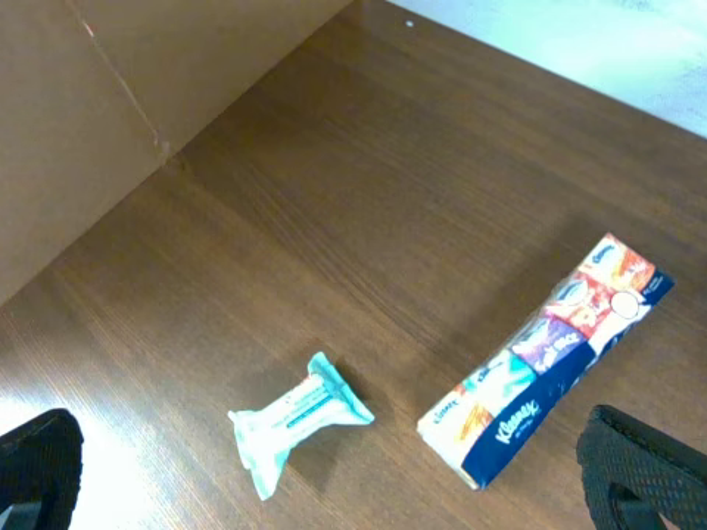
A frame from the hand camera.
Input: Which side edge of the image does the teal wipes packet at pixel (320, 404) manage to be nearer to than the long tissue pack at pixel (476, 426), right or left?
Output: left
Input: If the photo were rotated 180 degrees, which side of the teal wipes packet at pixel (320, 404) would the long tissue pack be on, left or right?
Output: left
